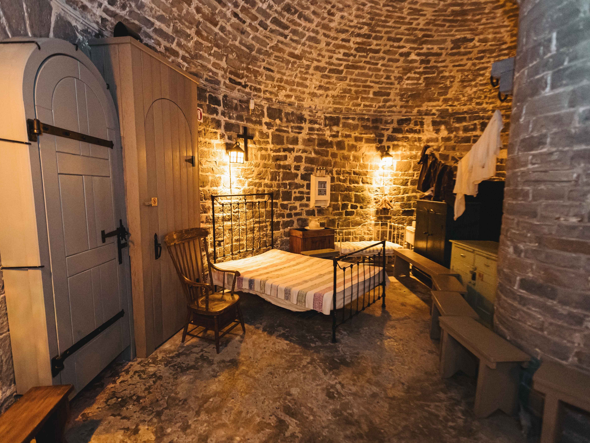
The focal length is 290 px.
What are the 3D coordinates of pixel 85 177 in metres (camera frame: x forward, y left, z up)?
(2.16, 1.59, 0.33)

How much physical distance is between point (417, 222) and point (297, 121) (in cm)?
299

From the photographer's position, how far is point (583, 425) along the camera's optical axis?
1916mm

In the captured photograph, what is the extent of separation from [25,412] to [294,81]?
5.11 meters

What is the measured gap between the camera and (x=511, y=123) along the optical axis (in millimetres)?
2484

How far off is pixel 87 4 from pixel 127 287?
2463 mm

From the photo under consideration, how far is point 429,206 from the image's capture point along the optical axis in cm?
516

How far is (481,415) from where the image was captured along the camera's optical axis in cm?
222

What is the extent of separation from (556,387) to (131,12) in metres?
4.39

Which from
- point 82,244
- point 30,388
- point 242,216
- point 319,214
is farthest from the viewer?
point 319,214

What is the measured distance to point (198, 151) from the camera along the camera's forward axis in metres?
4.02

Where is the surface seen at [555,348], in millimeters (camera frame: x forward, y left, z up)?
(2072, -1779, -866)

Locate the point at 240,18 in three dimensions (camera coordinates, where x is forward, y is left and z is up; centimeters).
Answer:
(354, 67, 247)

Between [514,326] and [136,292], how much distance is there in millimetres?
3239

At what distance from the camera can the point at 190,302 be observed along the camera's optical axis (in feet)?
9.92

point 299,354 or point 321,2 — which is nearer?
point 299,354

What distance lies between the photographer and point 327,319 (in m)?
3.90

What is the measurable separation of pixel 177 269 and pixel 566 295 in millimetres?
3129

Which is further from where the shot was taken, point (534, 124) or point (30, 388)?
point (534, 124)

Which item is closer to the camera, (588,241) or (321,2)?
(588,241)

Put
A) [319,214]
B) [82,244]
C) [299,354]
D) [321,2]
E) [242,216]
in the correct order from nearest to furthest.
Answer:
[82,244] < [299,354] < [321,2] < [242,216] < [319,214]

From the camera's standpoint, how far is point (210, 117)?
4170 mm

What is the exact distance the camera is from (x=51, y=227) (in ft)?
6.08
